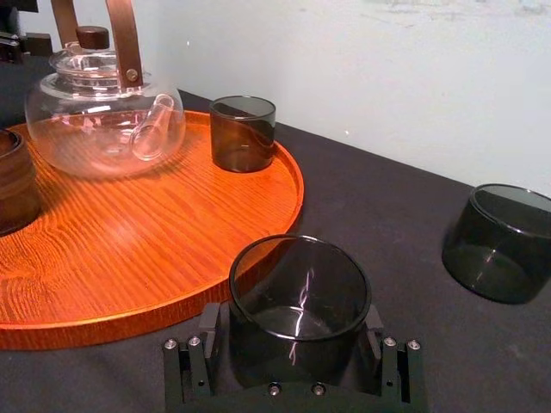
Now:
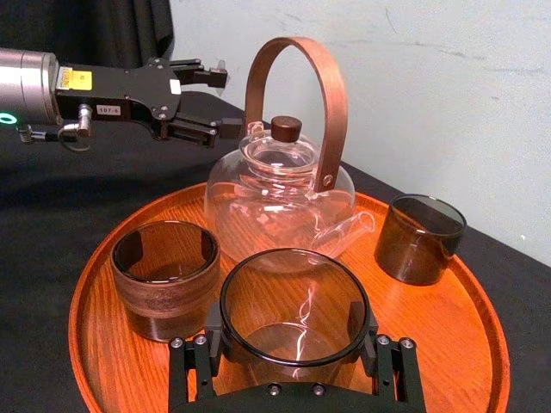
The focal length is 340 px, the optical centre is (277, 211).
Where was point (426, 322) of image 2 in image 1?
[249, 195]
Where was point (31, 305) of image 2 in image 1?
out of view
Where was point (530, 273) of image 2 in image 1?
[348, 155]
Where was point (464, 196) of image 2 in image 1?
[300, 106]
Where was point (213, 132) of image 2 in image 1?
[14, 43]
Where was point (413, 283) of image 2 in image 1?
[245, 171]
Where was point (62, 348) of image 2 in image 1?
out of view
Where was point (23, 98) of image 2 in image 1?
out of view
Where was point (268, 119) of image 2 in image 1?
hidden
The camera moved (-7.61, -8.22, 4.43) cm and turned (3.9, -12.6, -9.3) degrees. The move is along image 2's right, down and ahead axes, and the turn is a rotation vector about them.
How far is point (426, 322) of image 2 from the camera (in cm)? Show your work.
Same point in image 1: (249, 195)
Lens distortion: small
Without the rotation = (249, 195) rotated by (-3.9, 12.6, 9.3) degrees = (325, 220)
Shift in y = 220 - 322 = -102 px
Pixels from centre = 220 - 211 = 9 px
Depth = (focal length * move down - pixels from centre * move ahead) / shift = (340 * (-8.22) - 9 * 4.43) / (-102) = (-2794.8 - 39.87) / (-102) = -2834.67 / (-102) = 27.8 cm
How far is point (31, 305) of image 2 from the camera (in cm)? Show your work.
Same point in image 1: out of view, so can't triangulate
Depth ≈ 25.9 cm
